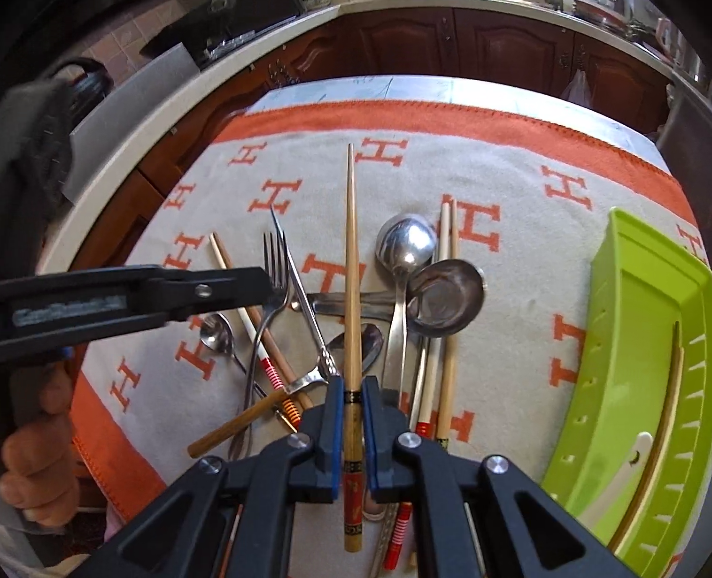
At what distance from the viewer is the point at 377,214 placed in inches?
8.43

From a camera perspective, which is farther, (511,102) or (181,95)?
(181,95)

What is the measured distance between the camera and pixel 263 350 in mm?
174

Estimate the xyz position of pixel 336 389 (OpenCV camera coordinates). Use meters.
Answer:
(-0.007, 0.038, 0.105)

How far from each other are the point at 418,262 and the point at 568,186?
0.545 ft

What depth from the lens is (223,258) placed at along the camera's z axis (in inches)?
9.01

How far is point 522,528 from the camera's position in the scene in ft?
0.125

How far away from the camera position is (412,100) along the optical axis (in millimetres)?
298

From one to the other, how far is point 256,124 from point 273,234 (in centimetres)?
24.8

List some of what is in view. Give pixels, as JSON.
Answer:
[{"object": "chopstick", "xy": [351, 268]}]

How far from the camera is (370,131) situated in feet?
0.894

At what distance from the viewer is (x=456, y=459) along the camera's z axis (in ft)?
0.231

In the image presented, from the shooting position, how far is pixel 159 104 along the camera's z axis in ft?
1.141

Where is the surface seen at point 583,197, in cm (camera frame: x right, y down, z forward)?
(19.5, -8.3, 18.0)

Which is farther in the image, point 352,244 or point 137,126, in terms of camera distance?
point 137,126

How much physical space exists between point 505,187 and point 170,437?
1.089ft

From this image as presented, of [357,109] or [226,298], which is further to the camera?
[357,109]

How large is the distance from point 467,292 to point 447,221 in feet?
0.274
